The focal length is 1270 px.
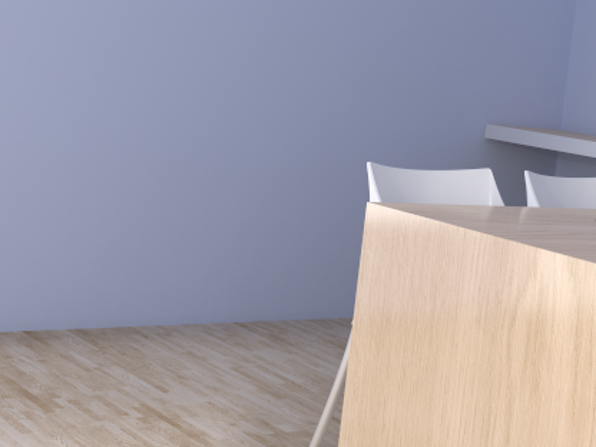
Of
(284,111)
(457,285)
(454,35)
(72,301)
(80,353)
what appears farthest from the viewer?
(454,35)

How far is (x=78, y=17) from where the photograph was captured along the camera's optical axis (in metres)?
4.41

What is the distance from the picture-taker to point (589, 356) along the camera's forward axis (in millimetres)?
2465

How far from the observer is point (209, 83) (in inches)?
186

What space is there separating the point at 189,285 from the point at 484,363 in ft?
7.44

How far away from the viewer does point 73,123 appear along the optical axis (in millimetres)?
4476

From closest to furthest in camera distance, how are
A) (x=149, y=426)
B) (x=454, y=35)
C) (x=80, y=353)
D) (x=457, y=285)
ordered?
1. (x=457, y=285)
2. (x=149, y=426)
3. (x=80, y=353)
4. (x=454, y=35)

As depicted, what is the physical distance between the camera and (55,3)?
436 cm

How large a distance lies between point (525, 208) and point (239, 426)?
1.02 metres

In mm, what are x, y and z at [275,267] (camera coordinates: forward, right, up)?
(5036, -83, -167)

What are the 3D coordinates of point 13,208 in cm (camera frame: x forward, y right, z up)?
(442, -95, 6)

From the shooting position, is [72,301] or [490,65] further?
[490,65]

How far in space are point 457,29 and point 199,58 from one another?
4.05 feet

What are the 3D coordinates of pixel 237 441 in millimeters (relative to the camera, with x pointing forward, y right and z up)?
(3519, -158, -581)

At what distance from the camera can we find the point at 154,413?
371 cm

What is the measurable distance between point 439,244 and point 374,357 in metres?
0.35

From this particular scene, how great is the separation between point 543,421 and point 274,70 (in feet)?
8.43

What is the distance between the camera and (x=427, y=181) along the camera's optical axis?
354cm

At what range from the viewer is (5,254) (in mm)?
4432

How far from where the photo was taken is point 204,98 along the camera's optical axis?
4.73 meters

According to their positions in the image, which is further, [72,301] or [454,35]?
[454,35]

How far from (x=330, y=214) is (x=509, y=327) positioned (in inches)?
98.7

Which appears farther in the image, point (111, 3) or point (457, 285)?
point (111, 3)
